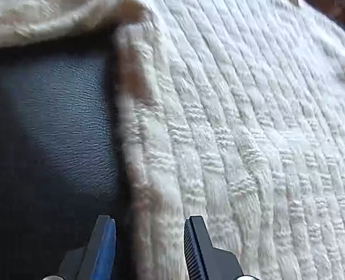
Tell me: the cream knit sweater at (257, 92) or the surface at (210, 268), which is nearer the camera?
The surface at (210, 268)
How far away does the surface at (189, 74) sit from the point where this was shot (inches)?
8.2 in
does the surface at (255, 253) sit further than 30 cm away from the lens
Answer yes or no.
No
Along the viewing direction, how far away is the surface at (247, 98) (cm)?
22.6 cm
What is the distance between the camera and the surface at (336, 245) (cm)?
19.6 cm
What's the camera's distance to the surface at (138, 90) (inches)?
6.9 in
